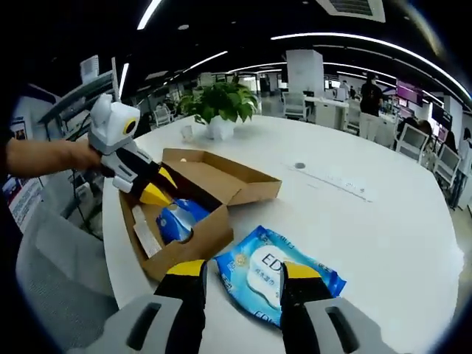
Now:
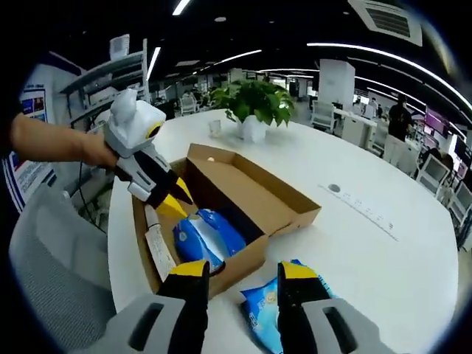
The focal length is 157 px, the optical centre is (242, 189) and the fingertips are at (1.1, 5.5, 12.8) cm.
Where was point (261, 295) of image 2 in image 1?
[230, 257]
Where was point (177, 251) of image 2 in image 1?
[161, 236]
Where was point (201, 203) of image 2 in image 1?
[177, 194]
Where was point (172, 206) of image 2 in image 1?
[153, 193]
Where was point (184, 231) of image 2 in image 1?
[164, 218]
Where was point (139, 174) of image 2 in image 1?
[120, 168]
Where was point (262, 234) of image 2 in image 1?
[220, 204]
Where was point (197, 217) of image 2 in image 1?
[174, 206]
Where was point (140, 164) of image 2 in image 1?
[122, 159]
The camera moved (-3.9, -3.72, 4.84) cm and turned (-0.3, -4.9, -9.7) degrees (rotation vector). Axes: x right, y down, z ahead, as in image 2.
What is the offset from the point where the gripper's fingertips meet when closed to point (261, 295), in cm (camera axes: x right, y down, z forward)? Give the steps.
Match in image 1: (230, 257)
Lens distortion: too large to triangulate
Depth by eye ~ 15.8 cm
Right of the camera ~ 2.3 cm
Down from the camera ~ 12.9 cm
Offset = (right, down, depth) - fingertips = (2.3, 12.9, 15.8) - (1.1, 5.5, 12.8) = (1.2, 7.4, 3.0) cm
Would the fingertips close on that exact spot? no
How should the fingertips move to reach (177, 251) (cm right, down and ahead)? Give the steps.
Match in image 1: (161, 236)
Lens distortion: too large to triangulate
Depth by eye ~ 24.8 cm
Right of the camera ~ -11.7 cm
Down from the camera ~ 11.0 cm
Offset = (right, down, depth) - fingertips = (-11.7, 11.0, 24.8) - (1.1, 5.5, 12.8) = (-12.8, 5.5, 12.0) cm
Would the fingertips close on that exact spot? no
